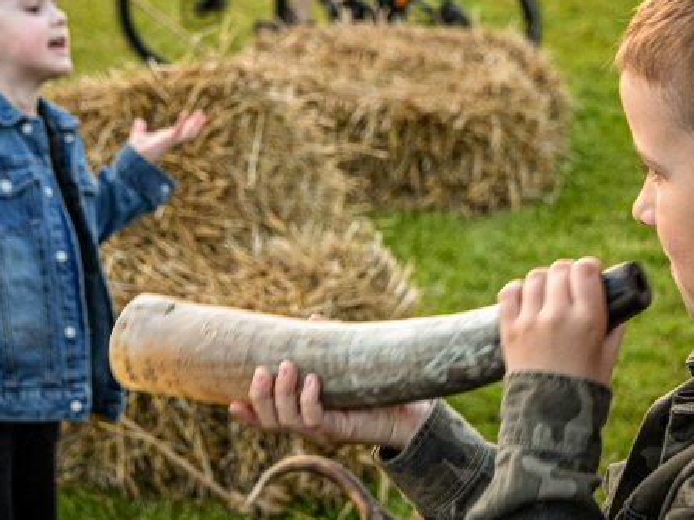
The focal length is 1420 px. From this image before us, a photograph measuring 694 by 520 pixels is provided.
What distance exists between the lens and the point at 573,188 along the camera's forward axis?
7.97 metres

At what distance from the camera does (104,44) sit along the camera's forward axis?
11168 mm

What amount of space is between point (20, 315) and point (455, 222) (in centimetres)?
435

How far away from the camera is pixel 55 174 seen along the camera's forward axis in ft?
11.4

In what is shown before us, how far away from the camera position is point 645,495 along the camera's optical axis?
5.36 feet

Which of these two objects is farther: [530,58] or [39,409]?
[530,58]

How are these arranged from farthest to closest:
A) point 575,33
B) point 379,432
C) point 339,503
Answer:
1. point 575,33
2. point 339,503
3. point 379,432

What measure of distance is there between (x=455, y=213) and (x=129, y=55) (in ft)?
13.5

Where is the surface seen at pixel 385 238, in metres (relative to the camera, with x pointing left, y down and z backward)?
(-0.19, -0.11, -7.09)

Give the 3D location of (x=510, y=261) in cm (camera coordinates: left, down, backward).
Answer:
(-78, 1, -685)

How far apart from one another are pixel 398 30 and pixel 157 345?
23.9 feet

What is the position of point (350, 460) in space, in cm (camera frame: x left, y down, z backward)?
(-1, 64, -459)

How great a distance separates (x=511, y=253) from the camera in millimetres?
6963

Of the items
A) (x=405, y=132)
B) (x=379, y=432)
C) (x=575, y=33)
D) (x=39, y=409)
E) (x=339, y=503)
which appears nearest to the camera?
(x=379, y=432)

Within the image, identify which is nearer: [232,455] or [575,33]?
[232,455]

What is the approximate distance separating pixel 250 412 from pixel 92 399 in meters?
1.67

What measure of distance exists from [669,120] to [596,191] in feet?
21.1

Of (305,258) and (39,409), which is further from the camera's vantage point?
(305,258)

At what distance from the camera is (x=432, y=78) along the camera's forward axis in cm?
822

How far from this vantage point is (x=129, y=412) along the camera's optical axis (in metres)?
4.54

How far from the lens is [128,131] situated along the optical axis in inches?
209

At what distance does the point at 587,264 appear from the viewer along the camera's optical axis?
1586mm

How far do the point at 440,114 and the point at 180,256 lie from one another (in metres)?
2.88
